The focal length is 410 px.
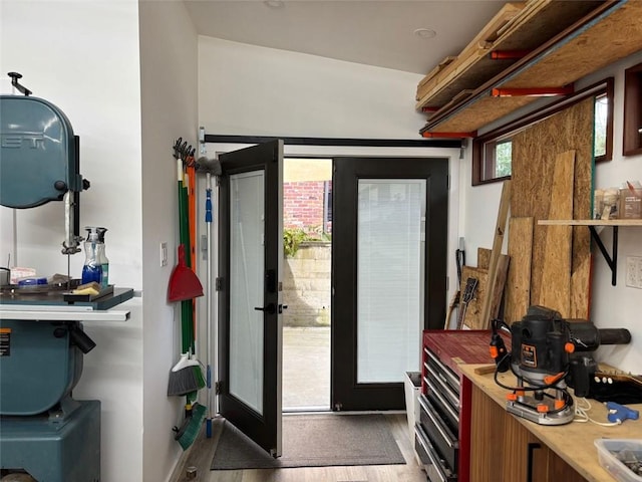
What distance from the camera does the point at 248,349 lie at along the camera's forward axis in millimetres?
2879

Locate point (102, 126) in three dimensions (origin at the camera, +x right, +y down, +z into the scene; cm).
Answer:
(-98, -51, 183)

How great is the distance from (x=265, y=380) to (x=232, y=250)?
96 cm

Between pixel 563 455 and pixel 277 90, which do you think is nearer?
pixel 563 455

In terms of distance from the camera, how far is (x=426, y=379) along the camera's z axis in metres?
2.44

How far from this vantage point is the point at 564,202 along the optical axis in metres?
1.96

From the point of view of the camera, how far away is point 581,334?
162 centimetres

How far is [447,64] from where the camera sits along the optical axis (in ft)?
8.45

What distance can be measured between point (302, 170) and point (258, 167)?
3.76 meters

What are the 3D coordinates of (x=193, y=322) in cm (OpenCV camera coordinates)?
(-84, 53, 267)

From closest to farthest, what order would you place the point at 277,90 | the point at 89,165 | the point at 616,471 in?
the point at 616,471 < the point at 89,165 < the point at 277,90

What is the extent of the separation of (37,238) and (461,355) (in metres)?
2.08

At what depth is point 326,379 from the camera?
406cm

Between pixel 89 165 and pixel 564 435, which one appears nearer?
pixel 564 435

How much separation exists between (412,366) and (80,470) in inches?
94.3

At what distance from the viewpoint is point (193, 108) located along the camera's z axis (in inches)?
114

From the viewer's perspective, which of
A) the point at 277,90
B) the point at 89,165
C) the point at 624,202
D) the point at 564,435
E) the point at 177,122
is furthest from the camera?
the point at 277,90

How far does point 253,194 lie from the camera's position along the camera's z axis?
280 cm

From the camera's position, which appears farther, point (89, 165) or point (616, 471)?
point (89, 165)

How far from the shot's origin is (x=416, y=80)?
3156 millimetres

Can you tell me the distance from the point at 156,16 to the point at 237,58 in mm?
1066

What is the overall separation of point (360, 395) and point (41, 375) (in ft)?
7.58

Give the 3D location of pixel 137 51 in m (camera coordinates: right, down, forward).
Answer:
(-0.82, -0.85, 1.83)
